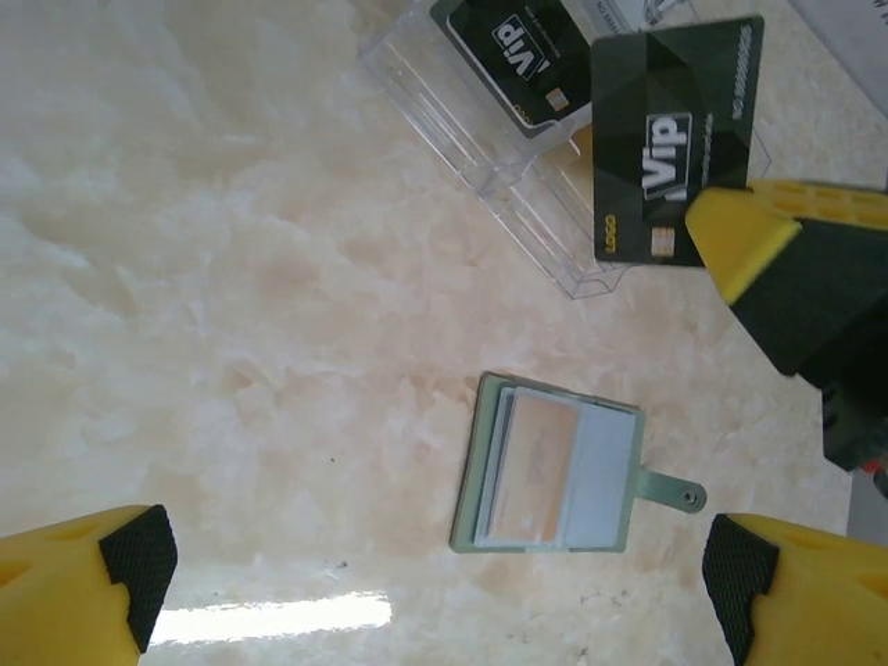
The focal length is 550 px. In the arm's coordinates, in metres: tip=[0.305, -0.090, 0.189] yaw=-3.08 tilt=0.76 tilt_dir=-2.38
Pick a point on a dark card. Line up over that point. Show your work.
Dark card: pixel (676, 146)
Where the gripper would land: (201, 416)
Error right in the picture ≈ 0.130 m
Error up in the picture ≈ 0.104 m
Picture right, in the arm's axes = (cos(yaw), sin(yaw)) = (cos(-3.08), sin(-3.08)) = (-0.998, -0.062)
Picture up, in the arm's axes = (-sin(yaw), cos(yaw)) = (0.062, -0.998)
Move = error right * picture right + error up * picture up = 0.130 * (-0.998, -0.062) + 0.104 * (0.062, -0.998) = (-0.123, -0.112) m
New position = tip + move = (0.305, -0.090) + (-0.123, -0.112) = (0.182, -0.202) m
Length of the move = sqrt((-0.123)^2 + (-0.112)^2) = 0.166 m
Lined up before the move (within 0.02 m)? 0.166 >= 0.02, so no
